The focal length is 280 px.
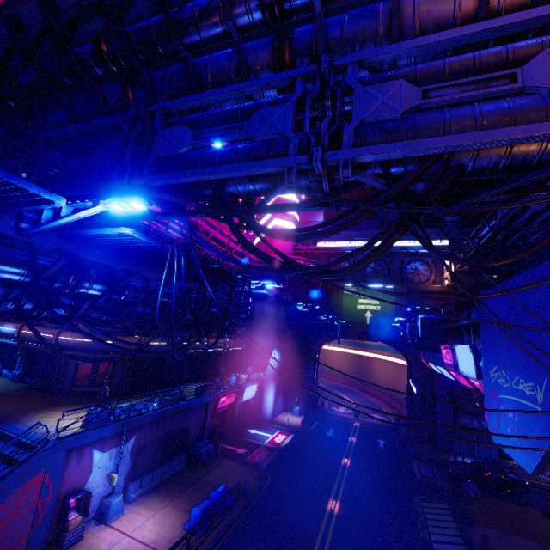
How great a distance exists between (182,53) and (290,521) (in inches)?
890

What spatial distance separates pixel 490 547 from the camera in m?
15.7

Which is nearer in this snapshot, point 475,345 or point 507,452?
point 507,452

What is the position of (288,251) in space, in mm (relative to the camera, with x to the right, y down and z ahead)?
(2152, -3819, 44438)

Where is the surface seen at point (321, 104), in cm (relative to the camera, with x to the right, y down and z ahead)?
(105, -382, 616)

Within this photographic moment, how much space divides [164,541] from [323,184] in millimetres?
18198

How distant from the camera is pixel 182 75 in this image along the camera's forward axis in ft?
25.1

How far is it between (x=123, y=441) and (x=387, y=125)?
1931 centimetres

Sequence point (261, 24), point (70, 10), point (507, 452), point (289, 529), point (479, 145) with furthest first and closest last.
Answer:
point (289, 529) → point (507, 452) → point (70, 10) → point (261, 24) → point (479, 145)

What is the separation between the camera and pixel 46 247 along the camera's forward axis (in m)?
6.51

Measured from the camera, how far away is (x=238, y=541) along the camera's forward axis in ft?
47.2

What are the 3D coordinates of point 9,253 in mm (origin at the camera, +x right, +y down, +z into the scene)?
(-6275, -517, 6488)

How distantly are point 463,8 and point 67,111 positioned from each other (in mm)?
11186

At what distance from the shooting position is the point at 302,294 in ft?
137

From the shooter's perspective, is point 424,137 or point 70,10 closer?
point 424,137

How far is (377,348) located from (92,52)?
58.6 meters

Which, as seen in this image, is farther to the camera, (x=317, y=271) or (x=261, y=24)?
(x=261, y=24)

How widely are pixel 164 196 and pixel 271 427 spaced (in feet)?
104

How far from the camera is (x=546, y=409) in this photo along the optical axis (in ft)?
24.7

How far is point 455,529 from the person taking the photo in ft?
56.6

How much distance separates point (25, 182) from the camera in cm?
397

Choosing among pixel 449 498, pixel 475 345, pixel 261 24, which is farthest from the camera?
pixel 449 498

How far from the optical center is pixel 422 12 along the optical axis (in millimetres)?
5523
